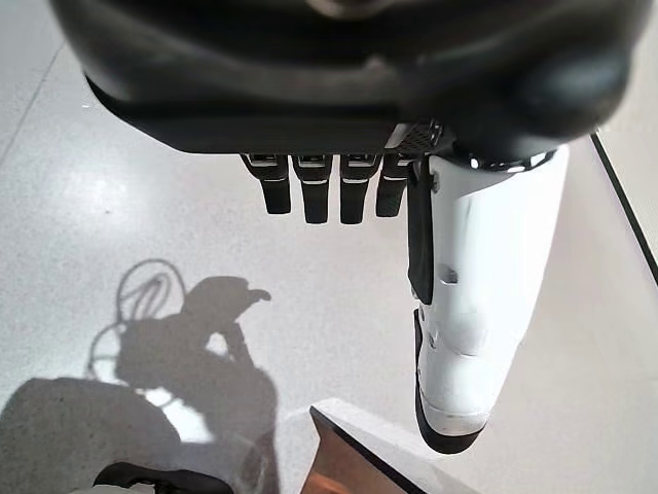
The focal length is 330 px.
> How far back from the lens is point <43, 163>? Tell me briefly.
Somewhere near 502 millimetres.
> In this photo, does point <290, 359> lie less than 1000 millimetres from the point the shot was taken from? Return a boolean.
true
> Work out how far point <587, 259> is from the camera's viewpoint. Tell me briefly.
About 1080 millimetres from the camera.
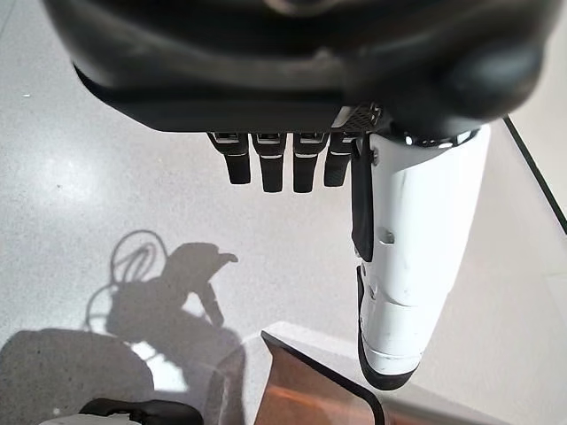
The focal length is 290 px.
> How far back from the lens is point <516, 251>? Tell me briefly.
Somewhere near 1014 millimetres.
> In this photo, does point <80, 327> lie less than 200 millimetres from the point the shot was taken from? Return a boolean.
false
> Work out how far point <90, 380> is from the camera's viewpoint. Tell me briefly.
About 439 millimetres from the camera.
